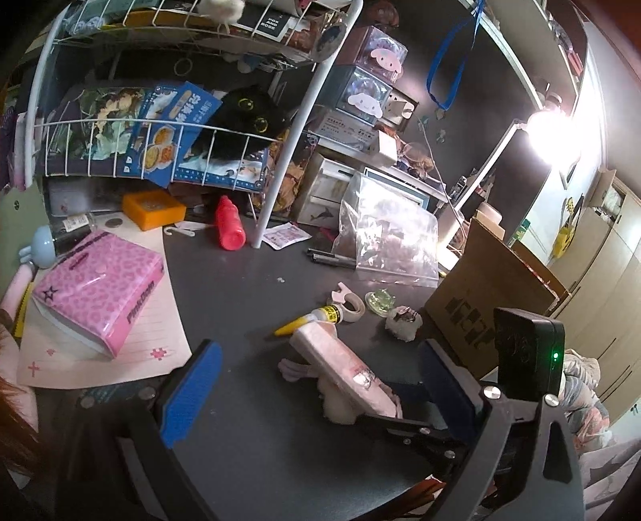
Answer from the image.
### Are the camera and the spot at (508, 332) less than 5 cm apart? Write 1 for yes and 0 for no.
0

### I need to know: is the tabletop seen at (248, 297) nearer the camera than the spot at (339, 138) is? Write 1 for yes and 0 for no.
1

### I need the depth offset of the spot at (349, 202) relative to the spot at (202, 354), please. [cm] No need to be exact. Number only.
28

### Can you tell how far the spot at (178, 352) is from the camera? [cm] No need to be exact. Number only.
17

### The spot at (418, 155) — depth? [cm] No need to be exact. Number only.
50

